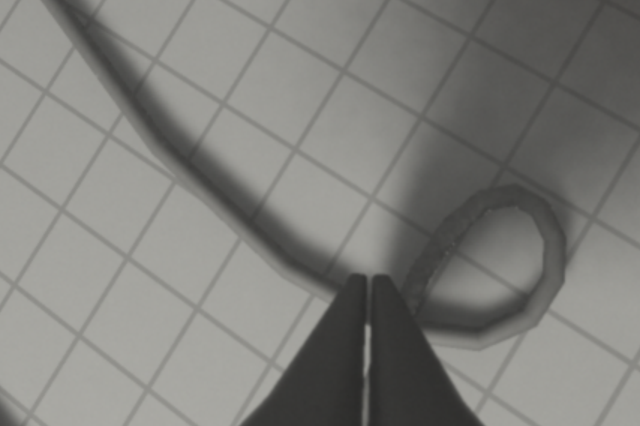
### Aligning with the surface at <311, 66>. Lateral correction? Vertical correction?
left 1 centimetre / up 3 centimetres

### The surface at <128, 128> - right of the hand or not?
no

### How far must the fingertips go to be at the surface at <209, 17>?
about 7 centimetres

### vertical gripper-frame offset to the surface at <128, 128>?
up 2 centimetres

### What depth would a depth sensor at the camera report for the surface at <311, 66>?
about 14 centimetres

